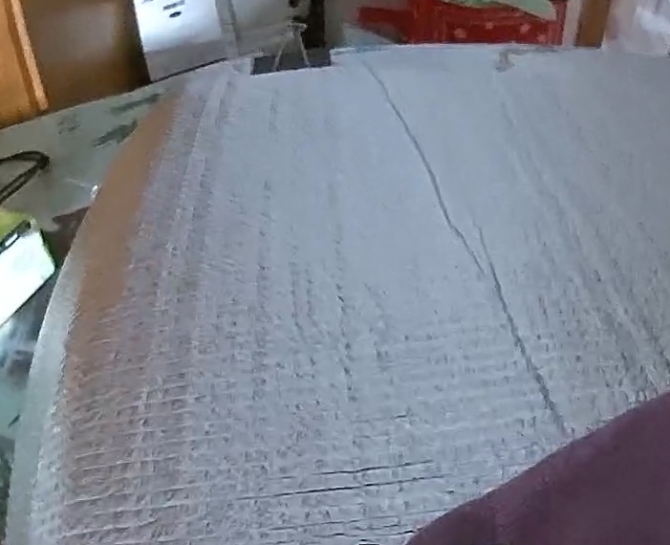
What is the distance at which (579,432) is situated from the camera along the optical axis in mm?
147

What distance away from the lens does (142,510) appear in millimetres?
142

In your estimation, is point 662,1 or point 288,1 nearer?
point 288,1

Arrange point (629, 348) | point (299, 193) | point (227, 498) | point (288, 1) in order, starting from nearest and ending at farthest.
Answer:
point (227, 498)
point (629, 348)
point (299, 193)
point (288, 1)

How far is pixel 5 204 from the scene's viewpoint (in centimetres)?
51.0

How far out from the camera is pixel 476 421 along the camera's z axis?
153 mm

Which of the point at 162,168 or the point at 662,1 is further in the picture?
the point at 662,1

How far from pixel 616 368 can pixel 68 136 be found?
2.027ft

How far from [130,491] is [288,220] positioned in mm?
118

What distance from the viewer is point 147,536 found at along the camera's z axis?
0.136m

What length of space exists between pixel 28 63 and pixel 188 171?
568 mm

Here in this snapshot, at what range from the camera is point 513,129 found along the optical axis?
0.272 m

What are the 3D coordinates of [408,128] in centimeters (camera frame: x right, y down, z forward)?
(3.3, -6.9, 27.5)

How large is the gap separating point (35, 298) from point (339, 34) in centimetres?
93.3

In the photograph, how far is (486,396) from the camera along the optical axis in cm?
15.9

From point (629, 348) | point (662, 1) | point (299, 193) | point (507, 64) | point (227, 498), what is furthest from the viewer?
point (662, 1)

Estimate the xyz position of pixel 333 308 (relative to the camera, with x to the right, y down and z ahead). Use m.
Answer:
(-0.001, 0.011, 0.190)

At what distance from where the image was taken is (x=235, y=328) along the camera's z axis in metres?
0.187

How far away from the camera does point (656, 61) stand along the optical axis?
1.182 feet

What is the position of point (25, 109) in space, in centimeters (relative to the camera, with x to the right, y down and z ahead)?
(-40.8, -23.2, 68.2)

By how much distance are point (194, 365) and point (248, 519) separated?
0.181ft

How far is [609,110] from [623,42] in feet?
4.895

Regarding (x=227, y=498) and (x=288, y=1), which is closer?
(x=227, y=498)
